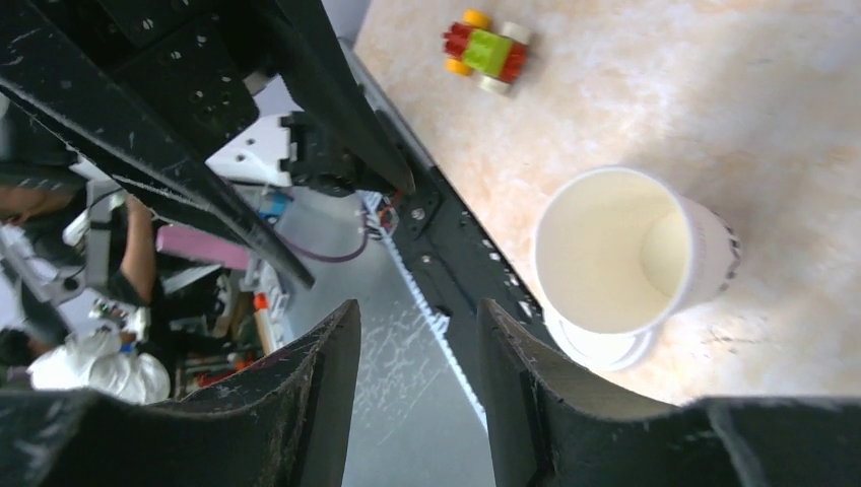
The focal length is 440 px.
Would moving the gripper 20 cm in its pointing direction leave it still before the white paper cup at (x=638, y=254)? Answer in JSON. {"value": false}
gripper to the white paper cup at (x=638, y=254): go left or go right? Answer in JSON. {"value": "right"}
